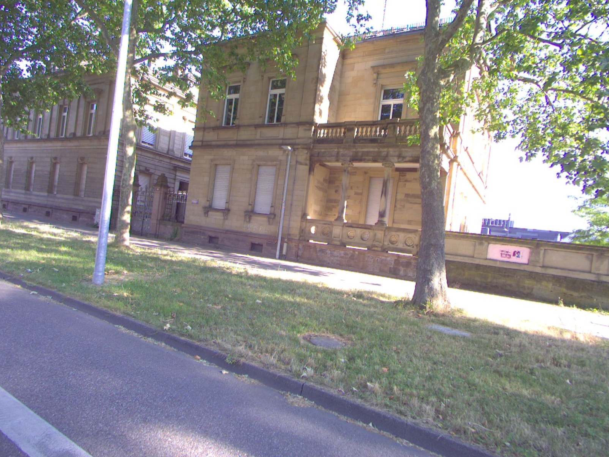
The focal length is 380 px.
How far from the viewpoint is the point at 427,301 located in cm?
744

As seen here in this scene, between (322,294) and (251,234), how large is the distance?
29.5ft

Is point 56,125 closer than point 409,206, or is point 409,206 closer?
point 409,206

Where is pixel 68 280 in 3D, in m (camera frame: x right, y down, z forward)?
(-4.36, 0.93, 6.79)

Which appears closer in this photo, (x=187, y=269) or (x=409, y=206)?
(x=187, y=269)

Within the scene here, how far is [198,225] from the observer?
18.4 meters

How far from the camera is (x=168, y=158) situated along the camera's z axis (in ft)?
86.6

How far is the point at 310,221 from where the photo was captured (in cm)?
1534

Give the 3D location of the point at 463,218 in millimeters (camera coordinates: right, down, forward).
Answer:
(7660, -486, 18421)

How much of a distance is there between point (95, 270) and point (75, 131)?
21.6m

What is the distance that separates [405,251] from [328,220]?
15.1 ft

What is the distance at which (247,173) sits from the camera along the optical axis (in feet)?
55.9

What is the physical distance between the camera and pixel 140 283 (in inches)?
275

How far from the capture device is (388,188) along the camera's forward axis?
13907 millimetres

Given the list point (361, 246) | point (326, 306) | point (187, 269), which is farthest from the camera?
point (361, 246)

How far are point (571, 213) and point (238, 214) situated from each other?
16.3 metres

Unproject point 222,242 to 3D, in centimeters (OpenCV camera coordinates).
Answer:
(-382, 65, 1749)

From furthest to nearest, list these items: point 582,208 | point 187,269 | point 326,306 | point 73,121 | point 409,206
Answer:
point 73,121
point 582,208
point 409,206
point 187,269
point 326,306

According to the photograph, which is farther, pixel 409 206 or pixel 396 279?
pixel 409 206

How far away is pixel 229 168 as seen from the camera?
17855mm

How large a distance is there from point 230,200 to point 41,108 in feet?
49.8

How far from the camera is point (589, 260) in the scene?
1099cm

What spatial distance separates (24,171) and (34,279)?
1071 inches
